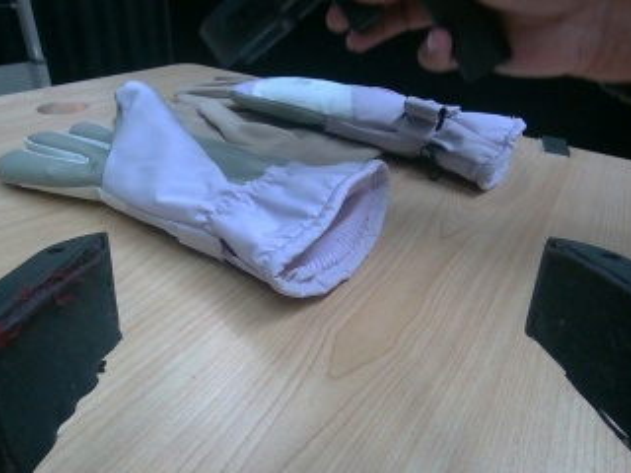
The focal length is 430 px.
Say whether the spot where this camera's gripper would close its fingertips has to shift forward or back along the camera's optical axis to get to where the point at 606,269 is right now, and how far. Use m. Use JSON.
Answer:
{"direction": "back", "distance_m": 0.037}

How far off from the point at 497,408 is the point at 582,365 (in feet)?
0.295

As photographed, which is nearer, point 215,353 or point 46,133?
point 215,353

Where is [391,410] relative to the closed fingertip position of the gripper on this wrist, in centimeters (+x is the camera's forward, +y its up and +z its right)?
(4.0, -5.4, 2.6)

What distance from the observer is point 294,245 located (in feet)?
0.599

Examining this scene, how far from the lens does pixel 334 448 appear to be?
0.458 feet

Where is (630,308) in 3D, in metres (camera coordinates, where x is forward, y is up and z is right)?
(0.072, -0.011, 0.050)

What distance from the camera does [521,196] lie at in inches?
12.48

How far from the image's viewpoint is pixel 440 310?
203 mm

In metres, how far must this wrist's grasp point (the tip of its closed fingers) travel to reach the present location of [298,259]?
0.077

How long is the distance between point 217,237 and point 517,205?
0.211m

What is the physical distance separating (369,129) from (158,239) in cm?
18.4

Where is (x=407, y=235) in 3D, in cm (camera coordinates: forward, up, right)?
(25.7, 0.1, 5.3)

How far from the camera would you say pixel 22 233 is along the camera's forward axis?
224 millimetres

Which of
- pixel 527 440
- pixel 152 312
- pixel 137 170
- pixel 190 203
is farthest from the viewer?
pixel 137 170

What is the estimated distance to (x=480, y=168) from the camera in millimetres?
305

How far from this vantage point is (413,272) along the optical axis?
8.88 inches

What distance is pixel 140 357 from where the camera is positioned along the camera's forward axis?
0.162 meters

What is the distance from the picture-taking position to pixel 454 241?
257 mm

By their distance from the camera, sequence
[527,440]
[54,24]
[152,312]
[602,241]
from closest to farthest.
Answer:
[527,440] → [152,312] → [602,241] → [54,24]

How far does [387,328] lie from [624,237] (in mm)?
184

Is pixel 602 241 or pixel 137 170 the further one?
pixel 602 241

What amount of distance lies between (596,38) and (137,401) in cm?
24.7

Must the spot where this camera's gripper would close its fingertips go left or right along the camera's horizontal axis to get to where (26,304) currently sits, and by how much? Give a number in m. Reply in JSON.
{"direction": "left", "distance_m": 0.044}

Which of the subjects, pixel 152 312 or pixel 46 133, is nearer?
pixel 152 312

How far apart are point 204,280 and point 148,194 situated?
55 millimetres

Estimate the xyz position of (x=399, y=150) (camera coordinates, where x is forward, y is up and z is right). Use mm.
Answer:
(336, 66, 64)
